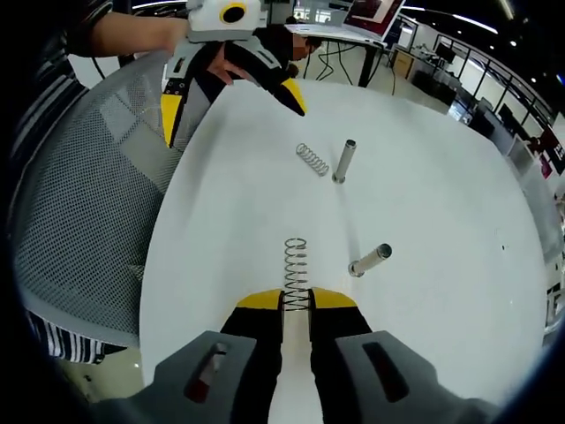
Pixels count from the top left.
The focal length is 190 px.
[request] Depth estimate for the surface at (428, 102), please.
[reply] 107.0 in
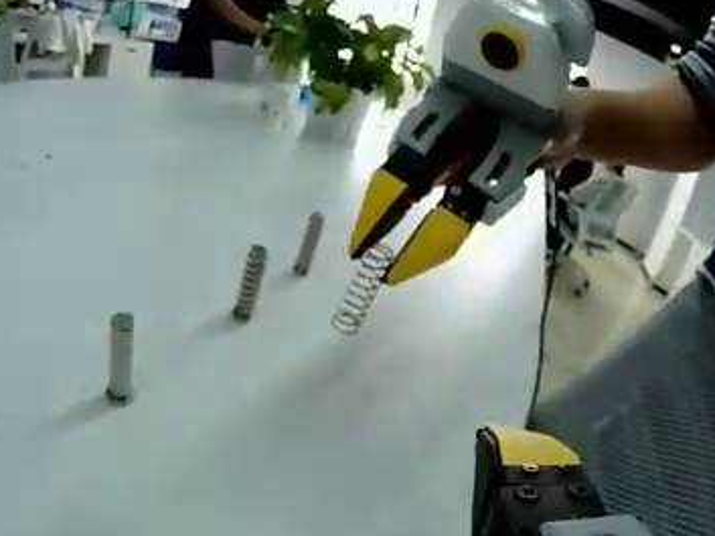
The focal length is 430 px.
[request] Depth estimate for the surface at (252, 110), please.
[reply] 39.4 in
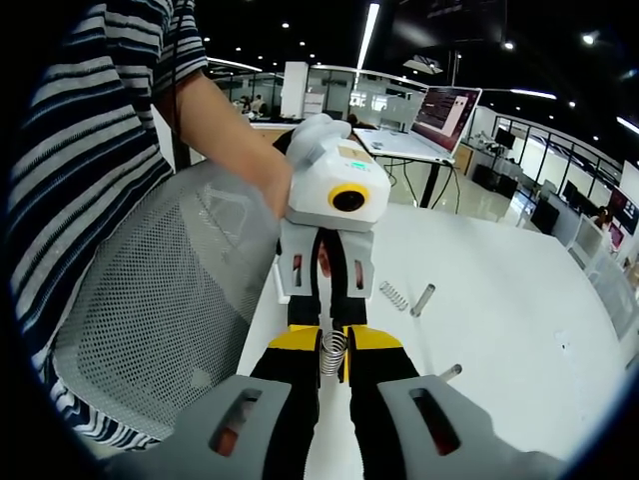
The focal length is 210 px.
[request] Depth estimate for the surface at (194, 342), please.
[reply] 7.1 in
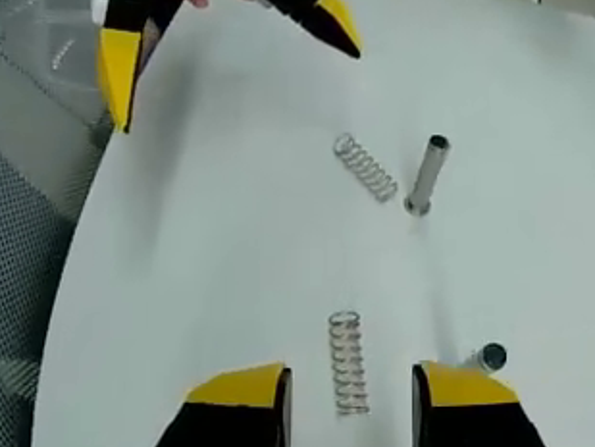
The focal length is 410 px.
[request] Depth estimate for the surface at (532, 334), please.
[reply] 7.8 in
